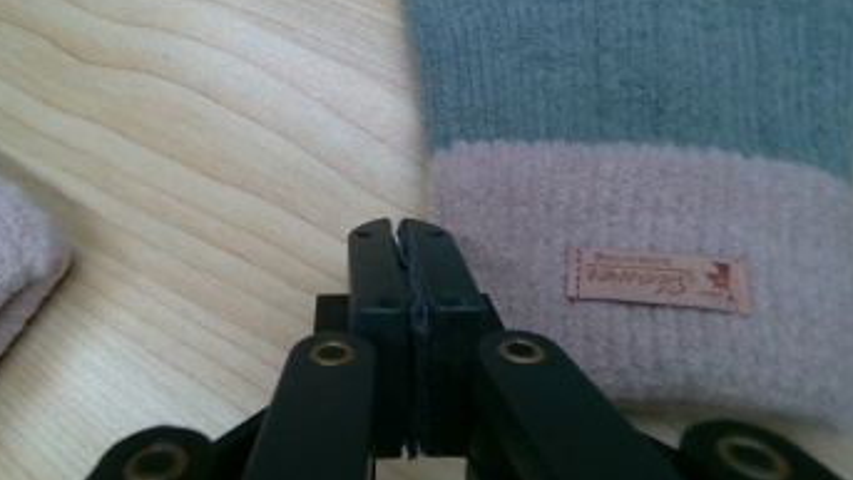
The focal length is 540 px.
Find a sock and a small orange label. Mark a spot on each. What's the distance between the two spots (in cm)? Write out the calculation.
Sock: at (642, 53), depth ≈ 12.6 cm
Small orange label: at (660, 279), depth ≈ 11.2 cm
Gap across the image ≈ 5.2 cm
Depth gap = 12.6 − 11.2 = 1.4 cm
Straight-line distance = √(gap across the image² + depth gap²) = √(5.2² + 1.4²) = 5.4 cm
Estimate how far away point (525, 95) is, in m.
0.128
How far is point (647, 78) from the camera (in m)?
0.125
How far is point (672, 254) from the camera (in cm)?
11.3
